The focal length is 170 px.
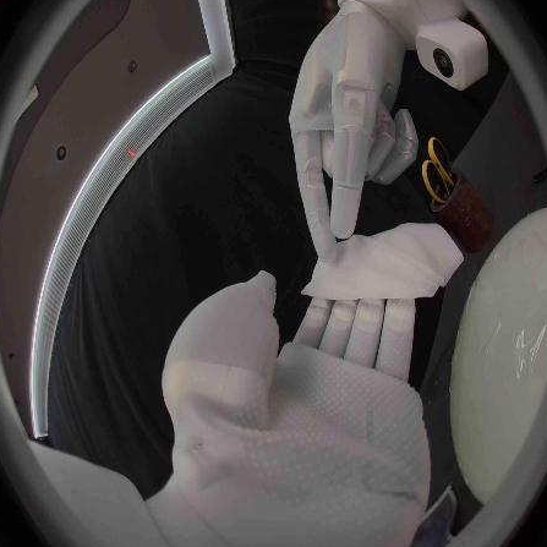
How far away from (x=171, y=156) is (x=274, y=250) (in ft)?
2.689

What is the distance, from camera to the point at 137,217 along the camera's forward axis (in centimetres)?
73.7

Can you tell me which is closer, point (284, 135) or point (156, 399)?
point (156, 399)

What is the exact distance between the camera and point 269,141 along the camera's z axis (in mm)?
733

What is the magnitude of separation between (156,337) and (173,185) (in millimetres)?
610

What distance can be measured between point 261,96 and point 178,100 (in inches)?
23.86

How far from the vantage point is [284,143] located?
71.8 centimetres

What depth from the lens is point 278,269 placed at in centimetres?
59.1

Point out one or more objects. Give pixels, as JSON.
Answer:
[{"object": "sheet face mask", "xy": [388, 262]}, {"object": "small brown holder", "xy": [463, 214]}]

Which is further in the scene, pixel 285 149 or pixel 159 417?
pixel 285 149

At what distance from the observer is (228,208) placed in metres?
0.674

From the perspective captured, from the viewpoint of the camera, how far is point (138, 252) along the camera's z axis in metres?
0.688

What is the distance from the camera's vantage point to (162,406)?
51.5 centimetres

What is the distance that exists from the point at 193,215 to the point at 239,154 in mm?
326

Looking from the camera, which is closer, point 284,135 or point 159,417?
point 159,417

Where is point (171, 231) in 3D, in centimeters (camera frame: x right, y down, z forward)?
(-47.3, -15.2, 68.5)

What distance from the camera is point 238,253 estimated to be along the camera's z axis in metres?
0.625

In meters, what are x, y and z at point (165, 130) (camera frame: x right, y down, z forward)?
(-0.781, -0.815, 0.880)
